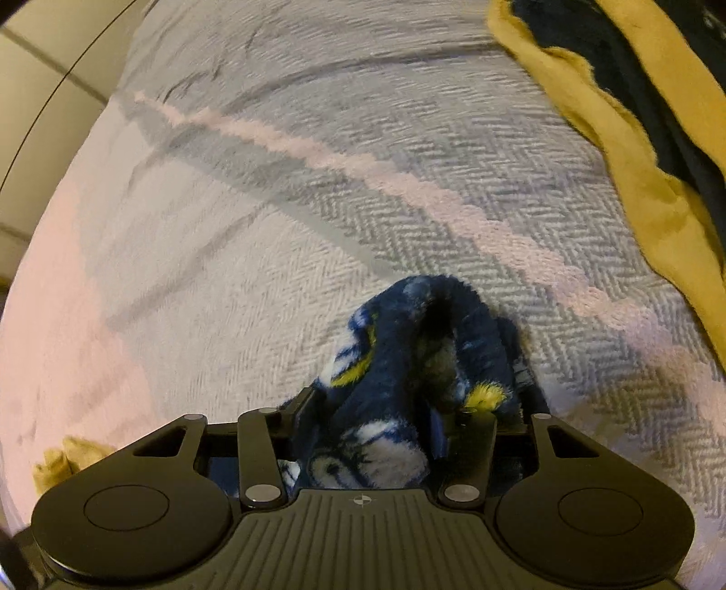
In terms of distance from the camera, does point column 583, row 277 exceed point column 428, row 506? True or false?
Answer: true
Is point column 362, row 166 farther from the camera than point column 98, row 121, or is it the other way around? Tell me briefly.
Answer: point column 98, row 121
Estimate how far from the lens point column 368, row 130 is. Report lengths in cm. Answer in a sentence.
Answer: It's about 23.1 centimetres away.
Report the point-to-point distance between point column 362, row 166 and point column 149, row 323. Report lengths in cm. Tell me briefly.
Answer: Around 23.6 centimetres.
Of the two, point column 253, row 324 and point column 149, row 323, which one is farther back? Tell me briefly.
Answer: Probably point column 149, row 323.
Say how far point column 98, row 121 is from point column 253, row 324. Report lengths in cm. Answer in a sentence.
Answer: My estimate is 73.6 centimetres.
